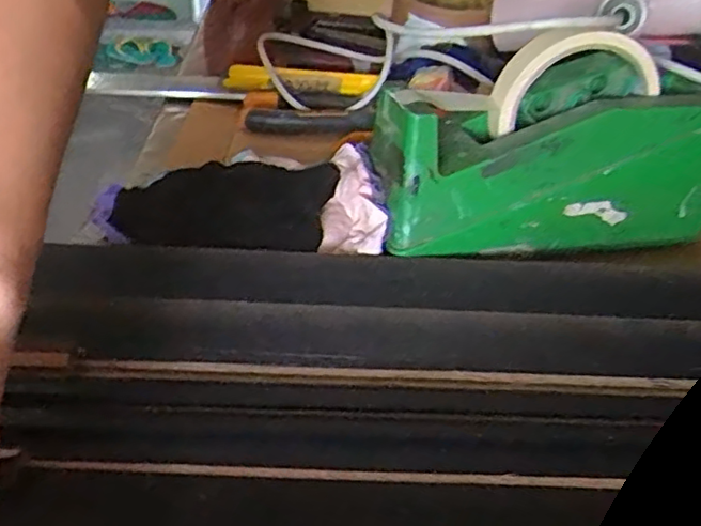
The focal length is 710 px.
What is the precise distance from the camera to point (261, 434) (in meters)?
0.29

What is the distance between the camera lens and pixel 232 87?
586mm

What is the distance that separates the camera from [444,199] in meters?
0.39

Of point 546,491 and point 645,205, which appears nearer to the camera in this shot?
point 546,491

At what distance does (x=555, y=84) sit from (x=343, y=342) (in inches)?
7.88

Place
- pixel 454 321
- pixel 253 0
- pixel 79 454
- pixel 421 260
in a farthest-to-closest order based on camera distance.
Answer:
pixel 253 0 > pixel 421 260 > pixel 454 321 > pixel 79 454

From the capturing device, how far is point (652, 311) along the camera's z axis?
37.1cm

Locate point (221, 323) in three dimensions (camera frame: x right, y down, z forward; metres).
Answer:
(-0.063, 0.030, 0.342)

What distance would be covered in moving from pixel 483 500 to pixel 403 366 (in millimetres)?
70

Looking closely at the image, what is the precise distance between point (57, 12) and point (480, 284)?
0.24m

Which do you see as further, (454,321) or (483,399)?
(454,321)

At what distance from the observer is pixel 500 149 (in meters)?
0.39

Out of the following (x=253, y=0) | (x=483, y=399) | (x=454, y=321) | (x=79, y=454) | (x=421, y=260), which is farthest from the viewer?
(x=253, y=0)

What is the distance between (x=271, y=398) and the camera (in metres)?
0.31

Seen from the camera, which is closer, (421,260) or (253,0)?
(421,260)

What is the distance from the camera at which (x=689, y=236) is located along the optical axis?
1.446 ft

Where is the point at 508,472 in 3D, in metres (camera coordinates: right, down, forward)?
(0.063, 0.083, 0.285)

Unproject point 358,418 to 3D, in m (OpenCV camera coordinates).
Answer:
(0.003, 0.066, 0.298)

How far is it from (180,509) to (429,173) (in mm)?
210

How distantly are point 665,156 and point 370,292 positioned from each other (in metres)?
0.19

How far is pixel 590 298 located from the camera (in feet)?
1.23

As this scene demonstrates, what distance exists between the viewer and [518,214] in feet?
1.32
